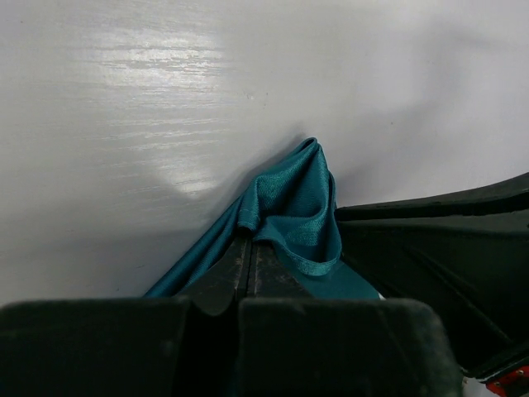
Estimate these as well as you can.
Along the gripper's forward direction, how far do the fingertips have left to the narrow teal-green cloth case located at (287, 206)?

0.4 inches

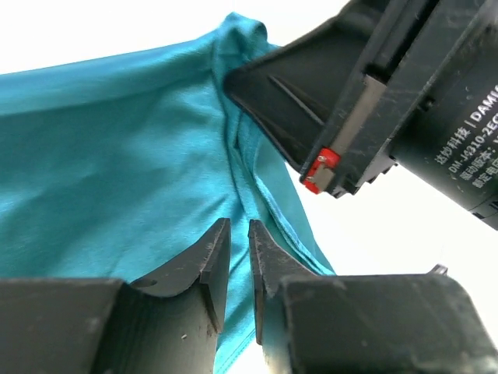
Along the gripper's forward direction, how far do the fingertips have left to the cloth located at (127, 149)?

1.4 inches

